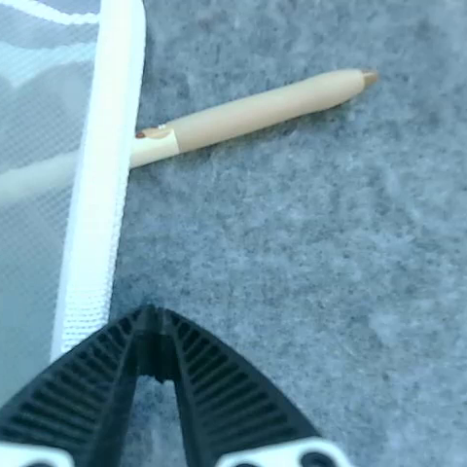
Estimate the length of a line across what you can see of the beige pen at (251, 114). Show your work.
True size ≈ 1.1 cm
Opposite edges: (246, 97), (256, 130)
Size in the image = √((256 - 246)² + (130 - 97)²) = 34 px
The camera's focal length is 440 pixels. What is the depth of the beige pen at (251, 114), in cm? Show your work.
Depth = focal length × true size / size in the image = 440 × 1.1 / 34 = 14.2 cm
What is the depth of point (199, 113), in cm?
14.1
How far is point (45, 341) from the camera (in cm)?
12.7
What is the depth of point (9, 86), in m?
0.136
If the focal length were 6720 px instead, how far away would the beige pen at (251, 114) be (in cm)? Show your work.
Depth = focal length × true size / size in the image = 6720 × 1.1 / 34 = 217.4 cm
